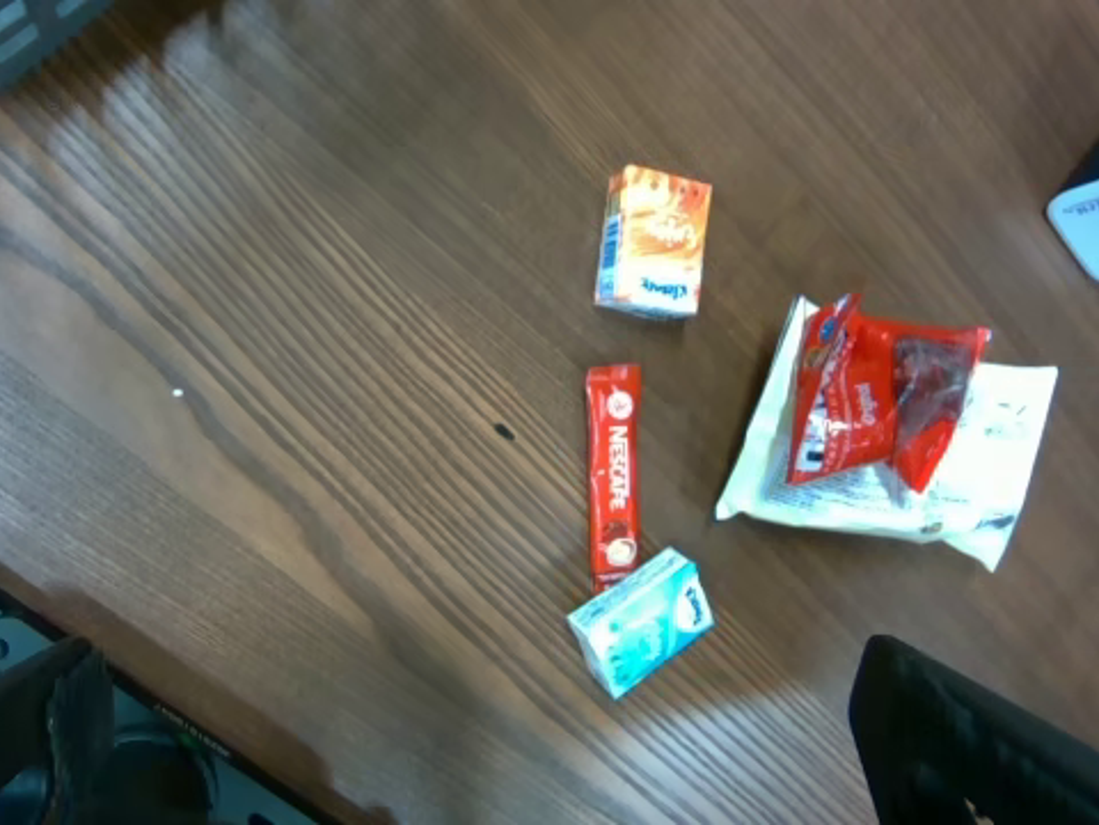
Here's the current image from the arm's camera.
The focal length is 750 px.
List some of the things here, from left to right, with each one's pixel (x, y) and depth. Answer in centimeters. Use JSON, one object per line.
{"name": "red plastic wrapper", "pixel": [612, 393], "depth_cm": 41.3}
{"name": "light blue tissue pack", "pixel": [630, 629], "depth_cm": 39.7}
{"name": "red plastic wrapper", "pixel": [866, 390], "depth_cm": 39.0}
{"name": "white plastic packet", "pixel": [974, 498], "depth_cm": 44.5}

